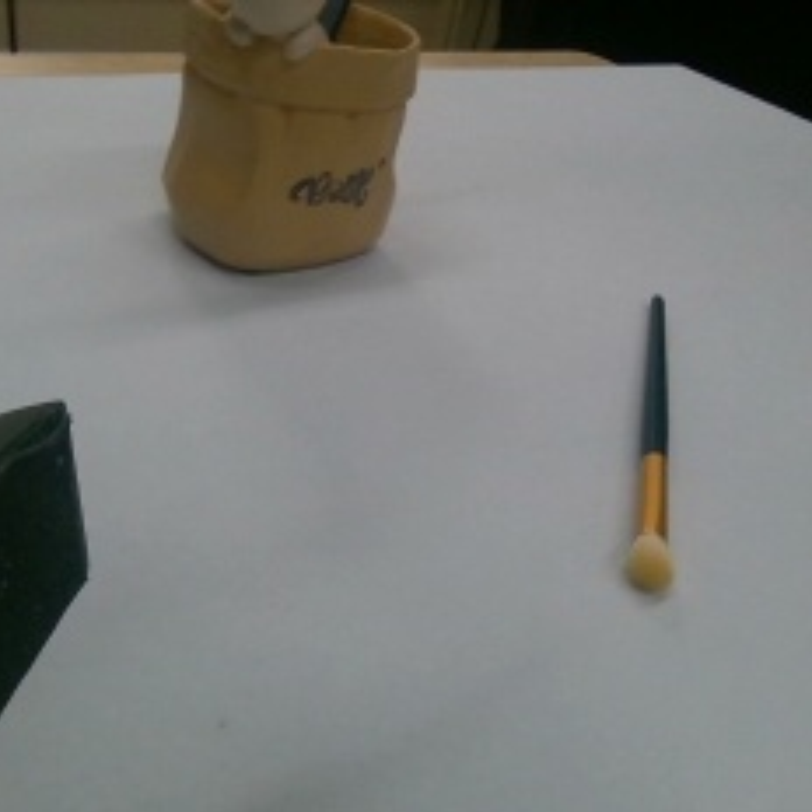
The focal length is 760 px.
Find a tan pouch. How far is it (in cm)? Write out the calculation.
Pixel: (278, 176)
Edges: (180, 118), (394, 151)
Span in pixels = √((394 - 180)² + (151 - 118)²) = 217 px
Real span ≈ 7.3 cm
Depth = focal length × real span / span in pixels = 760 × 7.3 / 217 = 25.6 cm
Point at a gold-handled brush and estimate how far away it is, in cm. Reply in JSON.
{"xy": [649, 565], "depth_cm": 18.6}
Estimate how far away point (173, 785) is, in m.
0.133
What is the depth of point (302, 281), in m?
0.270
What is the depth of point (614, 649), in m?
0.172
